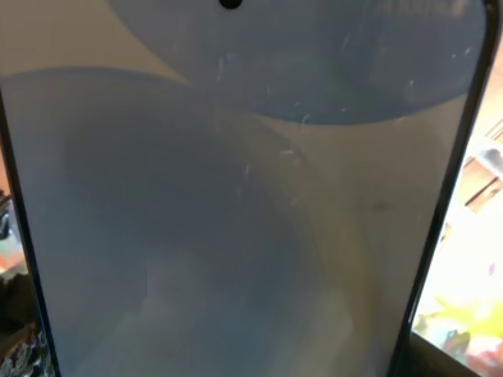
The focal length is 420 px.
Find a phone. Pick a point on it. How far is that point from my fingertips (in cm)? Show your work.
Where the fingertips would meet: pixel (226, 347), depth ≈ 9.5 cm
Phone: pixel (236, 104), depth ≈ 6.4 cm
Ahead = object depth − fingertip depth = 6.4 − 9.5 = -3.1 cm
Right of the fingertips ≈ 0.2 cm
Down from the fingertips ≈ -4.8 cm
Distance = √(ahead² + right² + down²) = √((-3.1)² + 0.2² + (-4.8)²) = 5.7 cm
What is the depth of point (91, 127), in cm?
6.6
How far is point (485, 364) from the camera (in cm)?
125.1
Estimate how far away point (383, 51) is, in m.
0.06
